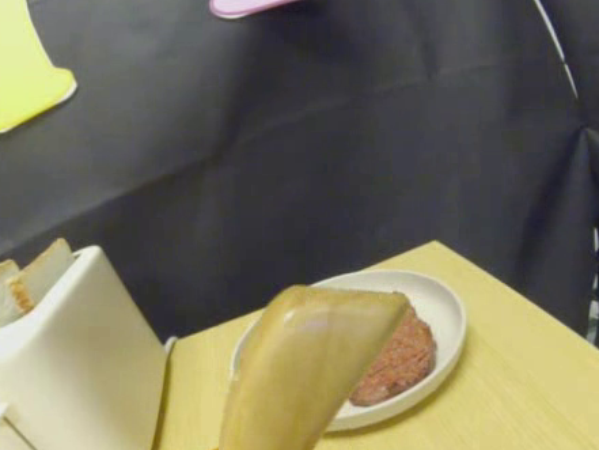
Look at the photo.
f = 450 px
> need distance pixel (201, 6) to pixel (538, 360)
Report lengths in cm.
59.6 cm
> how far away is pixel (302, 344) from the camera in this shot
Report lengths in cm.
8.0 cm
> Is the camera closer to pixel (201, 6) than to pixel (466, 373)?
no
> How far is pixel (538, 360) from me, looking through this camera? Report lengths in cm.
28.0 cm
